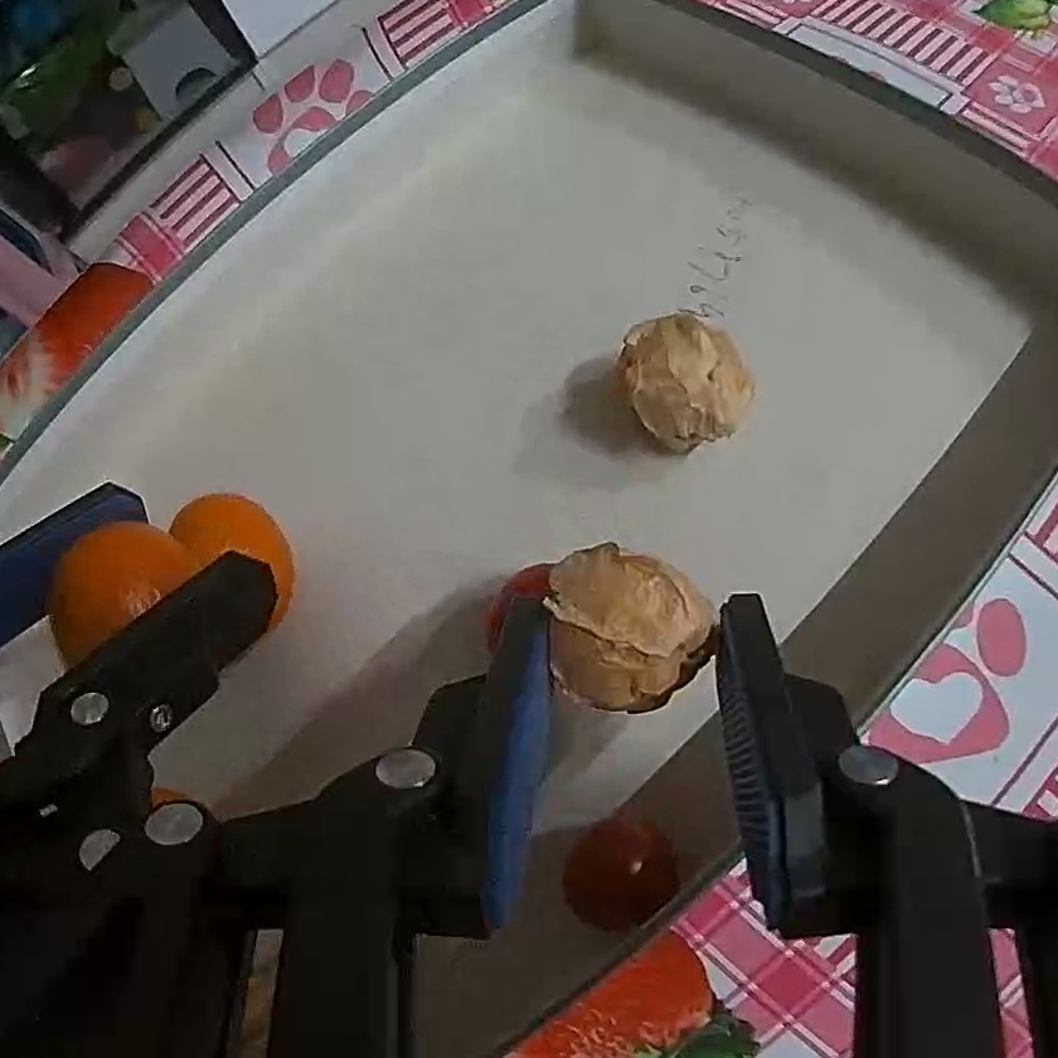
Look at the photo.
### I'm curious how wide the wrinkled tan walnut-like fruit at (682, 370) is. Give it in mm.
26

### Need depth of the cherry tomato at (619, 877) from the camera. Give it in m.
0.126

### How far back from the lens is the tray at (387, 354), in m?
0.210

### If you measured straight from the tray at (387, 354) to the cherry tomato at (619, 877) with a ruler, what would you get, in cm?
14.9

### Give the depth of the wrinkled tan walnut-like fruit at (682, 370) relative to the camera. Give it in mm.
161

